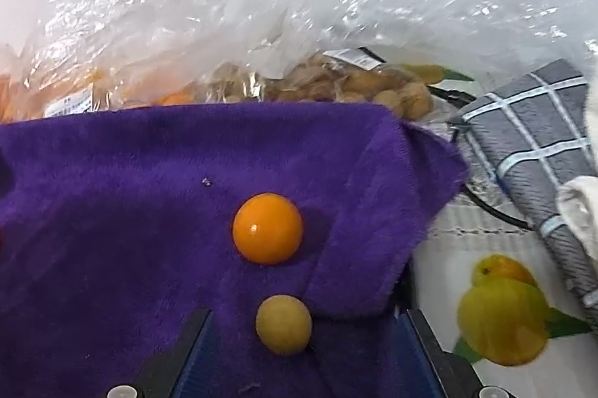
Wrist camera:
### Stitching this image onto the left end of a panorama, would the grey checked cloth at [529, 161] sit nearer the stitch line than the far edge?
yes

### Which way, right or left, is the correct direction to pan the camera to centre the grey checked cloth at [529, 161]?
right

